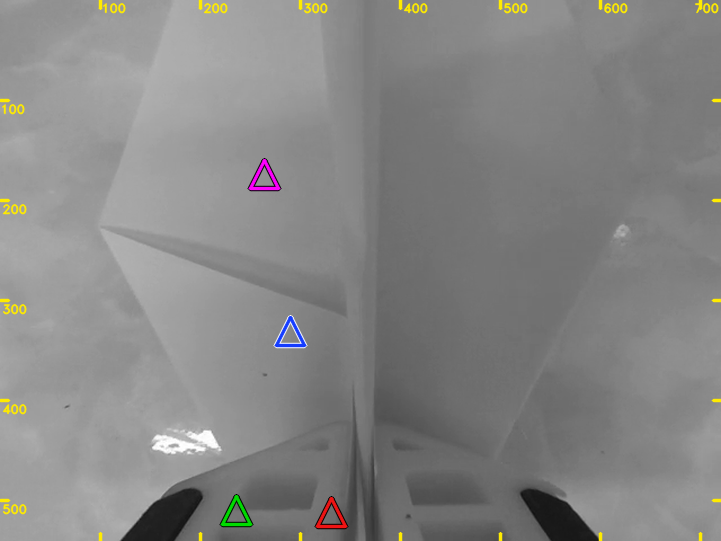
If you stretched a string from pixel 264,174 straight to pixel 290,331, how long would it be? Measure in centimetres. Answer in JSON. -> {"value_cm": 3.6}
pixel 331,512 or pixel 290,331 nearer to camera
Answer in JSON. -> {"value": "pixel 331,512"}
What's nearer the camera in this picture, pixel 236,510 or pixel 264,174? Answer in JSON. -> {"value": "pixel 236,510"}
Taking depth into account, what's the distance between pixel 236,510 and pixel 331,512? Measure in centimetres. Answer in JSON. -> {"value_cm": 1.3}
